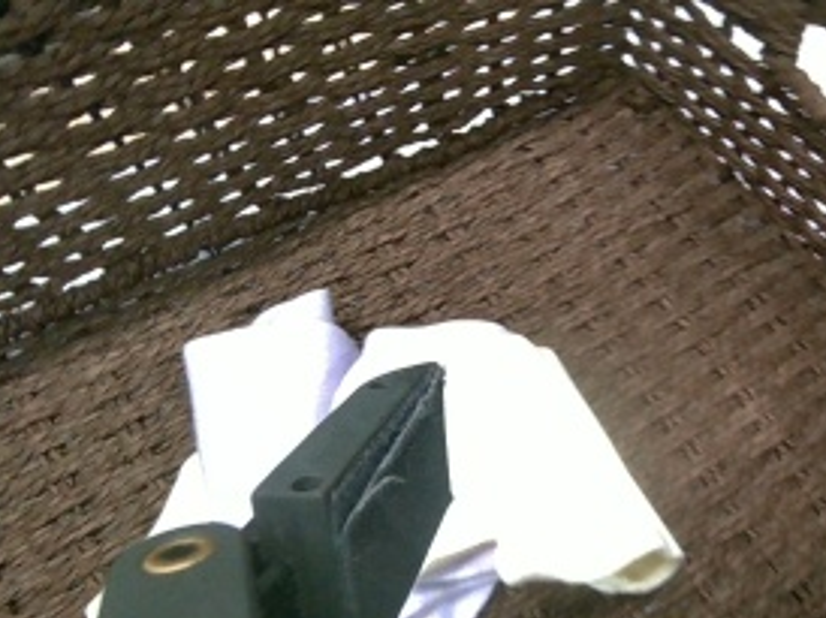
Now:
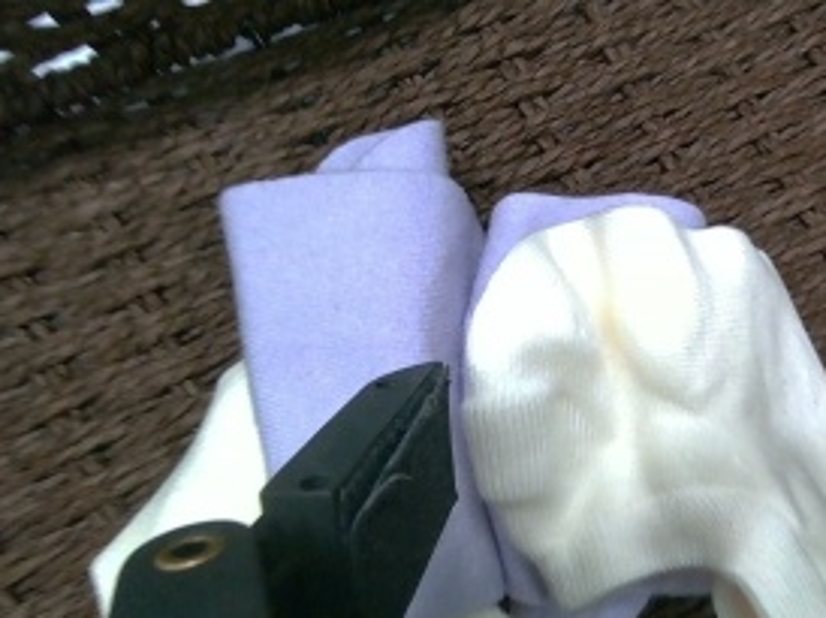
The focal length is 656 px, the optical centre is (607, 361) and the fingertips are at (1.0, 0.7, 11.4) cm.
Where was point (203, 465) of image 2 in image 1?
[168, 525]
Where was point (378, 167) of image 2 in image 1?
[294, 317]
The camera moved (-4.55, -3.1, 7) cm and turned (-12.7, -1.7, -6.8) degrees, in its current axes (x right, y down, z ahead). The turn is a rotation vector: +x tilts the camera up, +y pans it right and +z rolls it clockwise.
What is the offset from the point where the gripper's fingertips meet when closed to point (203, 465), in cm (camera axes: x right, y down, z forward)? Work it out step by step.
In image 1: (168, 525)
Lens distortion: small
Corrected for the turn = (168, 525) rotated by (12.7, 1.7, 6.8) degrees = (197, 326)
Shift in y = 326 - 465 = -139 px
Pixels from centre = 326 - 361 = -35 px
Depth = (focal length * move down - pixels from centre * move ahead) / shift = (656 * (-3.1) - (-35) * 7) / (-139) = (-2033.6 - (-245)) / (-139) = -1788.6 / (-139) = 12.9 cm
Right of the camera = (x - centre x) * depth / focal length = (203 - 607) * 12.9 / 656 = -7.9 cm
Down from the camera = (y - centre y) * depth / focal length = (465 - 361) * 12.9 / 656 = 2.0 cm
Offset = (right, down, depth) - fingertips = (-7.9, 2.0, 12.9) - (1.0, 0.7, 11.4) = (-8.9, 1.3, 1.5) cm
Between the fingers? no
